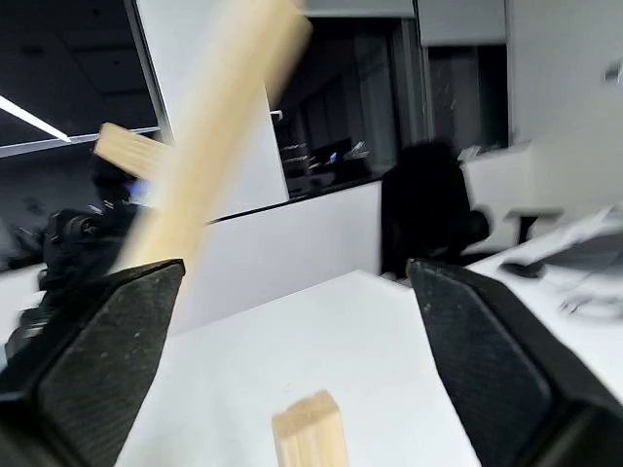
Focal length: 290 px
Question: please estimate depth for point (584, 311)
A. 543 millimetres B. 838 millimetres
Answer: A.

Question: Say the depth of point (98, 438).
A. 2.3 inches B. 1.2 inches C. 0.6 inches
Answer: A.

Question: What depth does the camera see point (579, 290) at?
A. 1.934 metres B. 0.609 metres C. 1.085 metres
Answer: B.

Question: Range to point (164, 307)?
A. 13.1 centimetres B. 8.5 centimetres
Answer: B.

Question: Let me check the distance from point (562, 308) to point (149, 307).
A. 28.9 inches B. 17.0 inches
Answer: A.

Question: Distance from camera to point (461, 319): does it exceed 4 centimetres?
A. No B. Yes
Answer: B.

